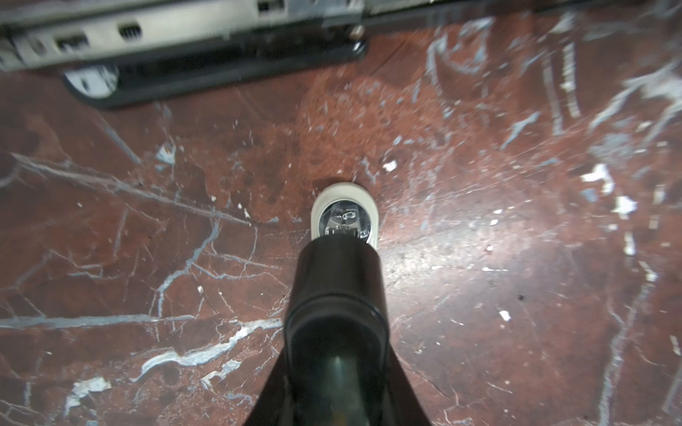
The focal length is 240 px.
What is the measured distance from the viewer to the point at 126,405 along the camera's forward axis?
0.601 ft

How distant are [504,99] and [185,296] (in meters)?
0.21

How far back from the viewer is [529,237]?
135 millimetres

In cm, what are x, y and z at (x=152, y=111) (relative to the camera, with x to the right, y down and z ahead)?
(-10.1, -5.1, 12.8)

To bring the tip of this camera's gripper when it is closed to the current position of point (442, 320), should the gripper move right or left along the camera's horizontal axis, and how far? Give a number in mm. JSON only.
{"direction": "right", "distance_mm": 66}

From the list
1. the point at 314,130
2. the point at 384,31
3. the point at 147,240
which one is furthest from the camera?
the point at 147,240

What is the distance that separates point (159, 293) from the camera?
15.7 cm

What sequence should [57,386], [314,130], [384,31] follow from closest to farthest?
1. [384,31]
2. [314,130]
3. [57,386]

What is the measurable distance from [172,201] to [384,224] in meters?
0.12

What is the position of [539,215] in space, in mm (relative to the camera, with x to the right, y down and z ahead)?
(110, 2, 132)

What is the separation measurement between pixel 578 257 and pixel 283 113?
182 millimetres

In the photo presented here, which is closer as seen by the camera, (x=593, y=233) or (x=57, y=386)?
(x=593, y=233)

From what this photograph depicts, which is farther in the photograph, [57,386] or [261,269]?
[57,386]

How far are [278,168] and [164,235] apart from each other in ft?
0.27

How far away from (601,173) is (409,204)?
0.10 m

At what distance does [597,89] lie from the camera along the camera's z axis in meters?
0.12

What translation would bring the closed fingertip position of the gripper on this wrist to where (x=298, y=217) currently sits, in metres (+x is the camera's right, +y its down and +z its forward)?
(-0.023, -0.048, 0.045)

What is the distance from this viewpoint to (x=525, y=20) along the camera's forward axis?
11.0 centimetres

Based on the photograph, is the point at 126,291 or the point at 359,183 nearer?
the point at 359,183

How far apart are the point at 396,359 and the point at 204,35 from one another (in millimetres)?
132

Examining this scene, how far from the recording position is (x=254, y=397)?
0.573 ft

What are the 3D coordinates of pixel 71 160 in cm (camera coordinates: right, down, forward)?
(-15.4, -2.8, 13.7)

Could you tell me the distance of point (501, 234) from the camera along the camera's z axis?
135 millimetres

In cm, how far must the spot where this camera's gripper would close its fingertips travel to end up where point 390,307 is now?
6.5

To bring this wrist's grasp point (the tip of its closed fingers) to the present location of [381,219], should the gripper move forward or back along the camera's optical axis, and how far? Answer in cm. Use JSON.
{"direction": "forward", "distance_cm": 4.3}

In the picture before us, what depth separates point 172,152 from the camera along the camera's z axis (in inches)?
5.24

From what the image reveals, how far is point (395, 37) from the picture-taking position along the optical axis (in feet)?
0.38
